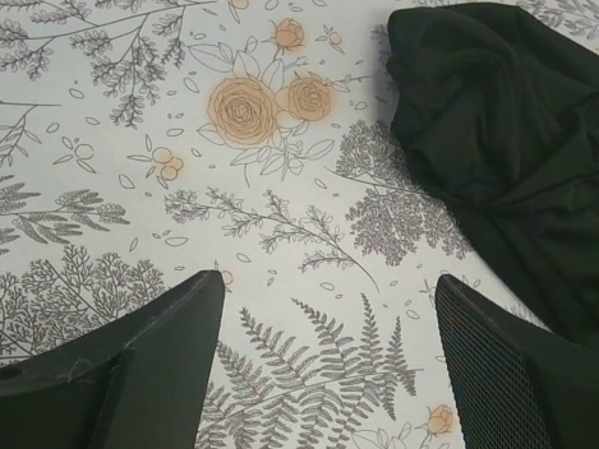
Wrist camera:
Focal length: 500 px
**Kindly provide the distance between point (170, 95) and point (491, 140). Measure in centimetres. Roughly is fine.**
19

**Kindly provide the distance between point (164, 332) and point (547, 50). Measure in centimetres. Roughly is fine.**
34

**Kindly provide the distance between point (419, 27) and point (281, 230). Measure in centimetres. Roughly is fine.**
14

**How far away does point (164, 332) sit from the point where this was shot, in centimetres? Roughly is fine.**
10

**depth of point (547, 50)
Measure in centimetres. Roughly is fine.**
34

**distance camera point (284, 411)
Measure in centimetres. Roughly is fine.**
27

